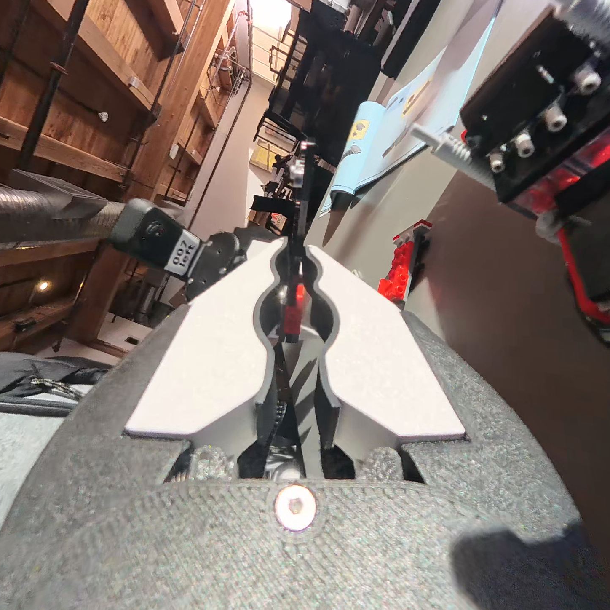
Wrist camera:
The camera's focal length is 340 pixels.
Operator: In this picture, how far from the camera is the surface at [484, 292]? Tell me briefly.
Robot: The surface at [484, 292] sits about 153 mm away.
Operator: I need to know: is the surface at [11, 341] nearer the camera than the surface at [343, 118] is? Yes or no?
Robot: no
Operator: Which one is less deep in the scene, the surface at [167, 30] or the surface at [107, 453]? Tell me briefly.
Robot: Looks like the surface at [107, 453].
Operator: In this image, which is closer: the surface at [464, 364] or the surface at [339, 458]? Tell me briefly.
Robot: The nearer one is the surface at [464, 364].
